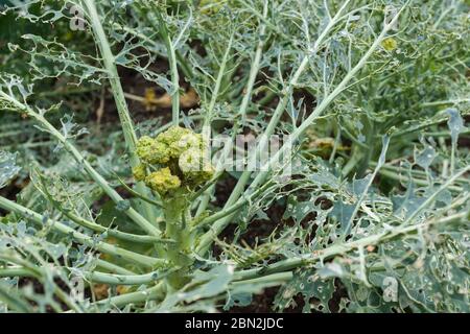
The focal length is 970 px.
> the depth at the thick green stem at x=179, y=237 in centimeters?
The camera is 111.4 cm from the thick green stem at x=179, y=237.
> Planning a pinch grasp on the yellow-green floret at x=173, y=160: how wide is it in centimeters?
Approximately 8.4 cm.
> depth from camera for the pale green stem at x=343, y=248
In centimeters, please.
About 96.5 cm from the camera.
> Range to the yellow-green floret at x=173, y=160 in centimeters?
It's roughly 107.2 cm from the lens.
